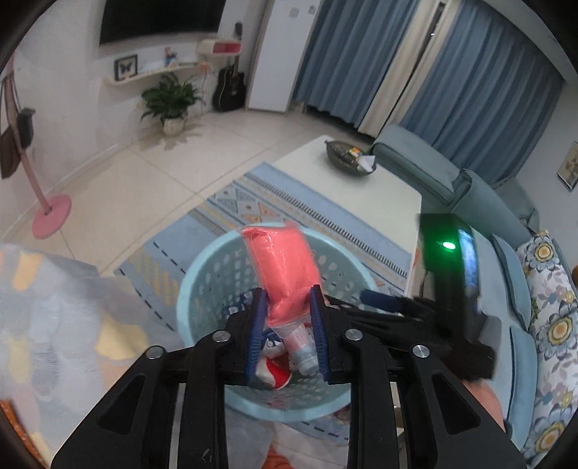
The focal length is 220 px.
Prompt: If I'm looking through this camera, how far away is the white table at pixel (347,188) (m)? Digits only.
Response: 0.89

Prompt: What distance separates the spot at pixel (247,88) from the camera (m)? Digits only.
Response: 1.98

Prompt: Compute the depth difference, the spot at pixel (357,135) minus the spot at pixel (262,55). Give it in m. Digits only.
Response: 0.81

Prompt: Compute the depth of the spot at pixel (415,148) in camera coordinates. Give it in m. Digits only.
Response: 1.51

